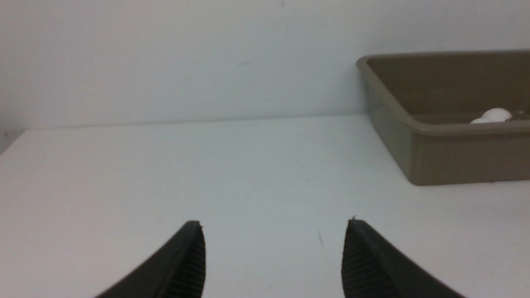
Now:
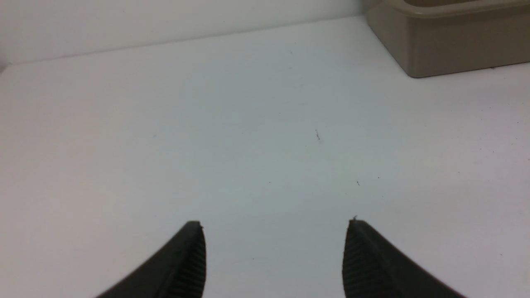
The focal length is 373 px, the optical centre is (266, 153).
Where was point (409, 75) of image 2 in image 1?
[410, 182]
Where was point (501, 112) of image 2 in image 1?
[499, 230]
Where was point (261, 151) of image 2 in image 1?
[263, 246]
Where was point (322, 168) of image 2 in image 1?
[323, 272]
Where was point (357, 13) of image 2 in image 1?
[363, 112]
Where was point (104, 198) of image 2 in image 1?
[100, 283]
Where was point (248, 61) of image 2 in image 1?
[257, 149]
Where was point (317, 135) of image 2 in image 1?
[319, 235]
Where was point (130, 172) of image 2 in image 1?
[130, 256]
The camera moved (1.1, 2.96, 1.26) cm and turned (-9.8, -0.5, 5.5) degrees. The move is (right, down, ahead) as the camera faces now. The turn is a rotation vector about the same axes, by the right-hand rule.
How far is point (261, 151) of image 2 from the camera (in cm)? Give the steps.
In image 1: (263, 246)
Lens distortion: small
Without the rotation = (263, 246) rotated by (9.8, 0.5, -5.5) degrees = (272, 180)
Shift in y = 180 - 151 = 29 px
Pixels from centre = 180 - 153 = 27 px
Depth = (focal length * move down - pixels from centre * move ahead) / shift = (373 * 2.96 - 27 * 1.26) / 29 = (1104.08 - 34.02) / 29 = 1070.06 / 29 = 36.9 cm
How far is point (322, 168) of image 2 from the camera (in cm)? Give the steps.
In image 1: (323, 272)
Lens distortion: small
Without the rotation = (323, 272) rotated by (9.8, 0.5, -5.5) degrees = (332, 199)
Shift in y = 199 - 168 = 31 px
Pixels from centre = 199 - 153 = 46 px
Depth = (focal length * move down - pixels from centre * move ahead) / shift = (373 * 2.96 - 46 * 1.26) / 31 = (1104.08 - 57.96) / 31 = 1046.12 / 31 = 33.7 cm
